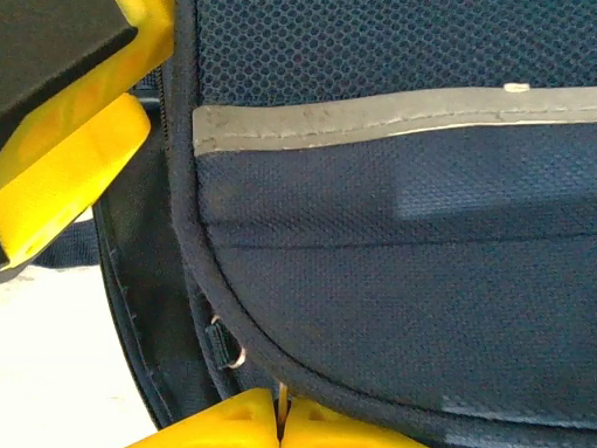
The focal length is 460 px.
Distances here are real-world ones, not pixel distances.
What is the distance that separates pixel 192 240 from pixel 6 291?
0.593 ft

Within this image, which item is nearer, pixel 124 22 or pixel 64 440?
pixel 124 22

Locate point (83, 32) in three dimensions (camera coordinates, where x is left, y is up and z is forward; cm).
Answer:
(3.3, 2.9, 6.9)

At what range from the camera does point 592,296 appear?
0.261ft

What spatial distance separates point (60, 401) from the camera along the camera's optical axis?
20.0cm

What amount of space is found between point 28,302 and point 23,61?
18.5cm

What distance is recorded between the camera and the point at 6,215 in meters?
0.124

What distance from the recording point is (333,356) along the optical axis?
77mm

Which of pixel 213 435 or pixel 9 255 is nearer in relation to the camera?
pixel 213 435

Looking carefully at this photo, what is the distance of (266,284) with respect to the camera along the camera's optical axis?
0.274 feet

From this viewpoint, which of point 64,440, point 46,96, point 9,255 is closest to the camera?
point 46,96

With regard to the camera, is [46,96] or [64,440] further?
[64,440]

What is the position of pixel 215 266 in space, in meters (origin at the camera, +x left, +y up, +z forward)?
(0.015, -0.008, 0.085)

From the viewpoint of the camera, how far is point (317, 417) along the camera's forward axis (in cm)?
7.8

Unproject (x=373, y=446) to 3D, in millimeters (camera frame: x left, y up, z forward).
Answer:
(-11, -34, 69)

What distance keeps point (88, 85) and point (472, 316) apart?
0.074m

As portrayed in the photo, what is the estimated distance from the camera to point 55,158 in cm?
13.3

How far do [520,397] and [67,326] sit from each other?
199 mm

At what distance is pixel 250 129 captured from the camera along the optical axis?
0.289 ft

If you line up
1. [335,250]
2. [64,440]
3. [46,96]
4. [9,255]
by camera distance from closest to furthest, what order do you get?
[46,96], [335,250], [9,255], [64,440]

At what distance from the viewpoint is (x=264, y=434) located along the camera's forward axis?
0.071 meters

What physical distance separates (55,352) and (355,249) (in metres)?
0.181

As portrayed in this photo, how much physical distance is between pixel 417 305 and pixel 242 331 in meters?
0.031
